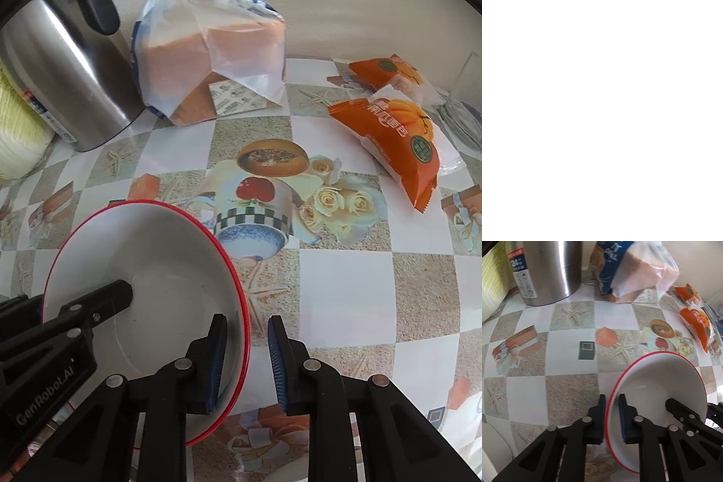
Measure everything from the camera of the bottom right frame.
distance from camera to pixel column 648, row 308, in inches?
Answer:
7 in
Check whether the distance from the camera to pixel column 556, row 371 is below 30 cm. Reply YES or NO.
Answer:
YES
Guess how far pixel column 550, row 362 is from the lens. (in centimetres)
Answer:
13 cm
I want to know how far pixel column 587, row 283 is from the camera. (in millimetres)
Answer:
190 mm
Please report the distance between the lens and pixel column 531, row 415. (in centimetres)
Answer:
11 cm
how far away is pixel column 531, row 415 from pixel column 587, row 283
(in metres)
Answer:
0.25 m
